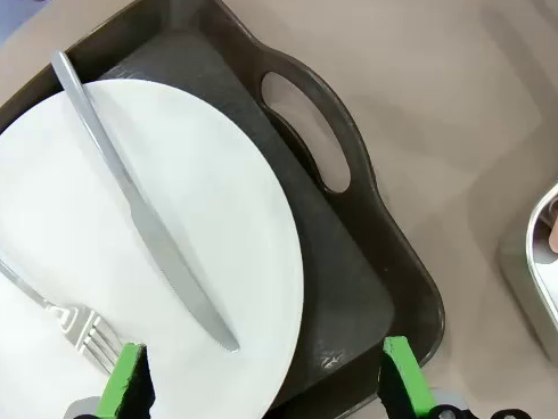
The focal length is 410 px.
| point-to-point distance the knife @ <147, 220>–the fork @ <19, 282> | 10 cm |
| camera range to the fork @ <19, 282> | 23 cm |
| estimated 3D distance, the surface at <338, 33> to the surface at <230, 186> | 13 cm |
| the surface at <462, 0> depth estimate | 26 cm |
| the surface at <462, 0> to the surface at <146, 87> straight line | 24 cm |
